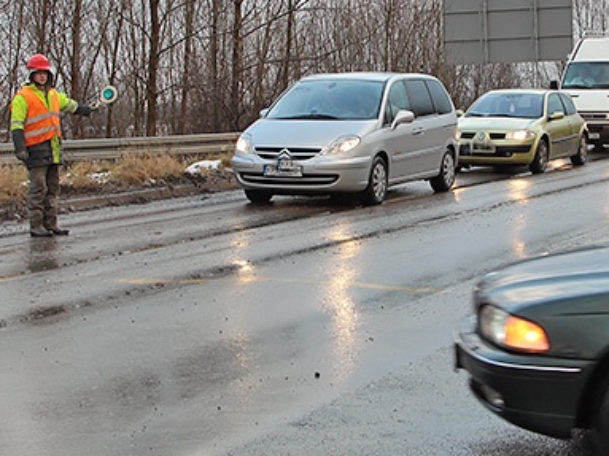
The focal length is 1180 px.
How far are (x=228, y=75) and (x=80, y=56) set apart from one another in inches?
217

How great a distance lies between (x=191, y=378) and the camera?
22.3ft

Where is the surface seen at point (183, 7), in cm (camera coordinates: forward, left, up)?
(2908, 296, 542)

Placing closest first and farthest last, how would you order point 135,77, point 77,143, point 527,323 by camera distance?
point 527,323 → point 77,143 → point 135,77

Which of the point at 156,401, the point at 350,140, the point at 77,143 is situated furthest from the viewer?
the point at 77,143

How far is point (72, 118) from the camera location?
3073 cm

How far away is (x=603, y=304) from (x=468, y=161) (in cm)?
1786

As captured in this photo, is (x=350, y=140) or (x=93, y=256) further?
(x=350, y=140)

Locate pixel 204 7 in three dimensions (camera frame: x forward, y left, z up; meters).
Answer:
(31.98, 2.71, 5.97)

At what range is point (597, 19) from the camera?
70298 millimetres

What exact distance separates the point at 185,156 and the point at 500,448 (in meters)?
17.4

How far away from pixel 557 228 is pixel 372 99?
450cm

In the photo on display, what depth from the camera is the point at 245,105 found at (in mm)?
29741

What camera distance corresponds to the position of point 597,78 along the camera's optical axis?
2778 centimetres

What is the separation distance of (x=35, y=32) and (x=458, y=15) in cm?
1168

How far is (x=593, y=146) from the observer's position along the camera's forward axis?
97.9ft

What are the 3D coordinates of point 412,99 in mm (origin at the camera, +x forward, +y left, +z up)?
(17872, -1641, 1958)

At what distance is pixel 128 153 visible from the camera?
20825mm

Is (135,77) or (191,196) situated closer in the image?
(191,196)

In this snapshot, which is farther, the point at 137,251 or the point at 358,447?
the point at 137,251

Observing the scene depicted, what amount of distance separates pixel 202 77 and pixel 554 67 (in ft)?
85.1

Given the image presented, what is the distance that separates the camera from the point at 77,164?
19.9 meters

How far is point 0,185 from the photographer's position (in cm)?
1667
